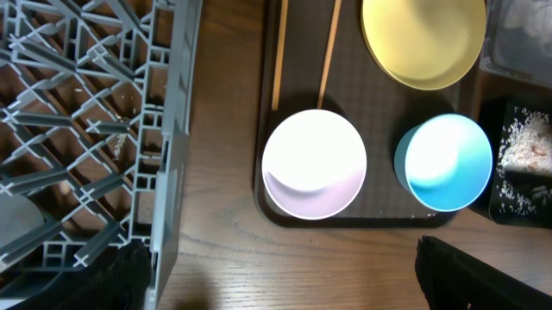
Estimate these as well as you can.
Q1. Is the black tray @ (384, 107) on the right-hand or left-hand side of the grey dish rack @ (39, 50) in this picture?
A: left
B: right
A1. B

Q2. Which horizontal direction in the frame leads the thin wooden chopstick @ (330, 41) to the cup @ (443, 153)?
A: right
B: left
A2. A

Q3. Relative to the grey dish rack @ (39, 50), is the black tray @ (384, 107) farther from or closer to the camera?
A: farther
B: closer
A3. A

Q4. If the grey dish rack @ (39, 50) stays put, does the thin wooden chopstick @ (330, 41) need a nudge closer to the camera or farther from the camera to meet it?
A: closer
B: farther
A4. A

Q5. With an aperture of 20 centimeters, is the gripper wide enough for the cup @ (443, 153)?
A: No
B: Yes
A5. B

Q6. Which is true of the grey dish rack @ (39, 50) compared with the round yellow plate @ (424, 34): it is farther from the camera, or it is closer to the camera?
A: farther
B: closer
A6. B

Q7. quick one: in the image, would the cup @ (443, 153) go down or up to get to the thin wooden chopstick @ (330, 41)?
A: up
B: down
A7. A

